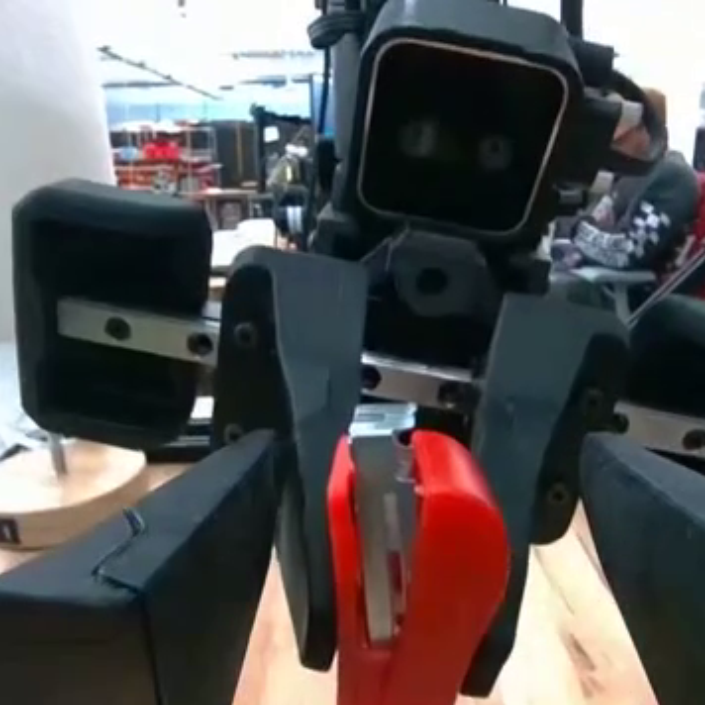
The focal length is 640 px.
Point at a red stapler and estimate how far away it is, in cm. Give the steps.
Pixel: (412, 513)
Endpoints: (335, 576), (507, 567)
Size in the image = √((507 − 335)² + (576 − 567)²) = 172 px
Actual size ≈ 2.2 cm
Distance from the camera = focal length × actual size / size in the image = 640 × 2.2 / 172 = 8.2 cm
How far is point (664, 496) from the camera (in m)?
0.081
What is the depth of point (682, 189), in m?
2.386
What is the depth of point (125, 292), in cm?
15.5
